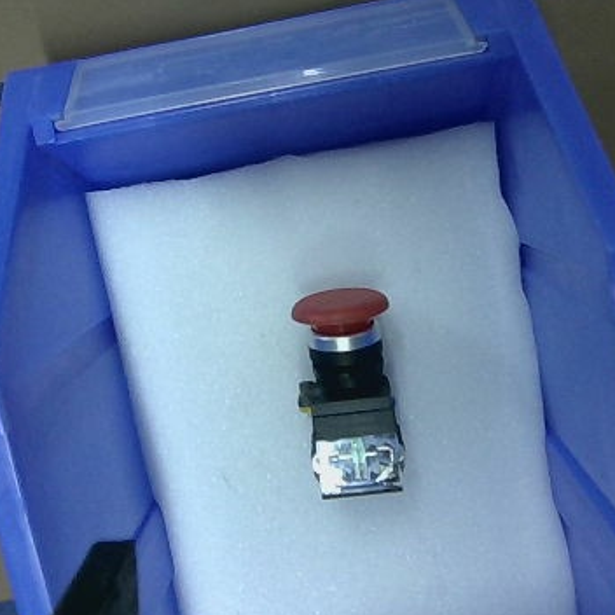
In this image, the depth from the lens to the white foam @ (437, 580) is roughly 352 mm.
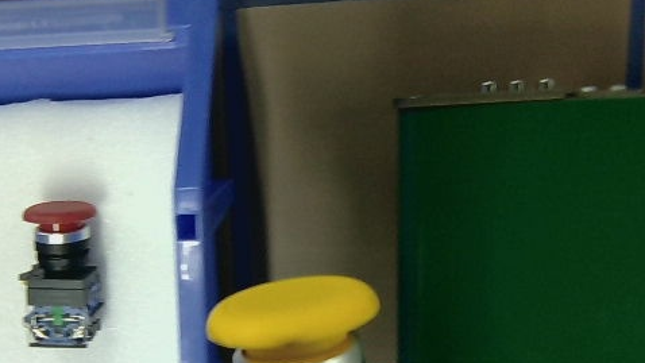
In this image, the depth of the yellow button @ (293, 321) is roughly 143 mm.
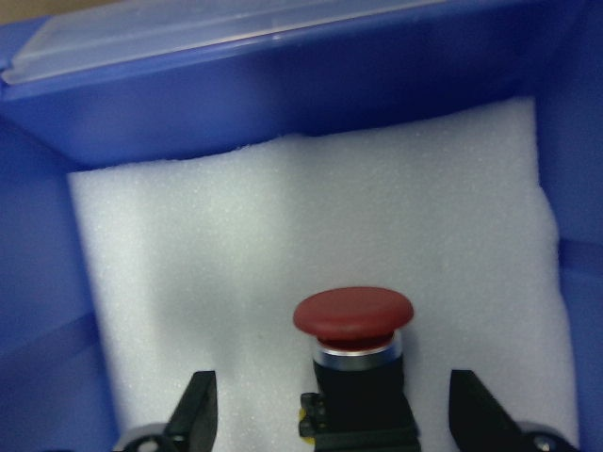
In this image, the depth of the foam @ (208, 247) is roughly 162 mm.
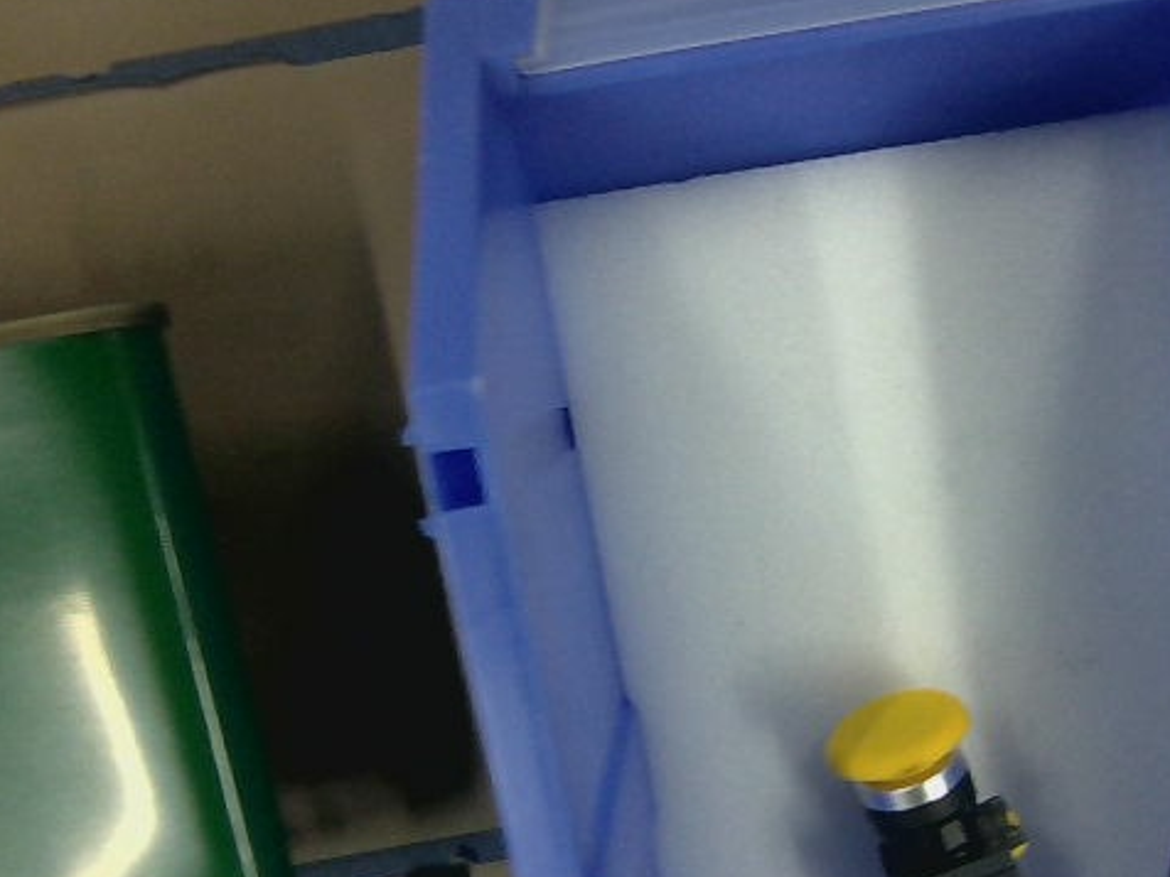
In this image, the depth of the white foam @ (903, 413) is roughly 304 mm.
